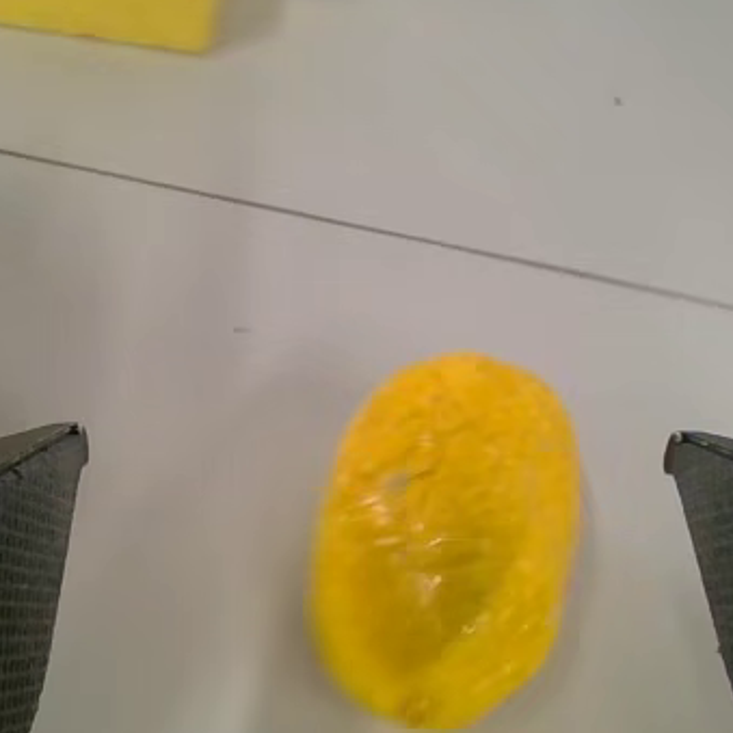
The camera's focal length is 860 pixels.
Edge to edge, the lemon at (450, 537) spans 0.046m.
The lemon at (450, 537) appears at a camera distance of 0.139m.
Tip to tip, the lemon at (450, 537) measures about 0.070m.
